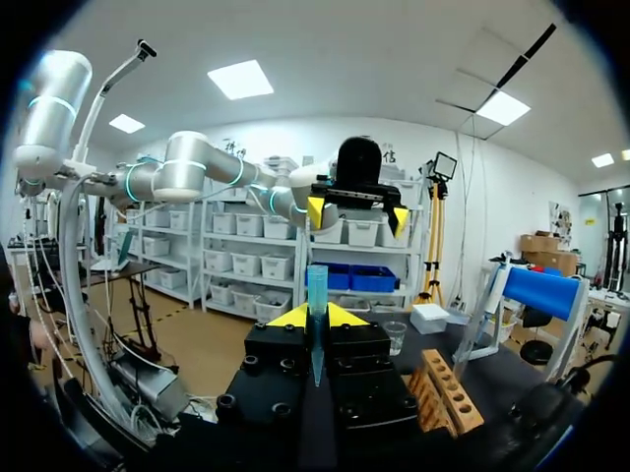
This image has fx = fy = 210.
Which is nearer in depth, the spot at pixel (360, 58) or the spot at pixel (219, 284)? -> The spot at pixel (360, 58)
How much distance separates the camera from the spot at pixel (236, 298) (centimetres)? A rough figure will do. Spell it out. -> Two hundred four centimetres
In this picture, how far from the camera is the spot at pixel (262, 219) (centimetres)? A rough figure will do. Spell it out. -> Two hundred fifteen centimetres
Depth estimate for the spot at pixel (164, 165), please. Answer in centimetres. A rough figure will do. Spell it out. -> Thirty-nine centimetres
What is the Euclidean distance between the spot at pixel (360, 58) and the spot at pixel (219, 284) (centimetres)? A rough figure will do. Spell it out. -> Two hundred ninety-five centimetres
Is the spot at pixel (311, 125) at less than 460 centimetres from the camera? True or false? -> True
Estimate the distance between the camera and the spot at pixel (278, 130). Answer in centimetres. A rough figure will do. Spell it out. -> Two hundred fifty-nine centimetres
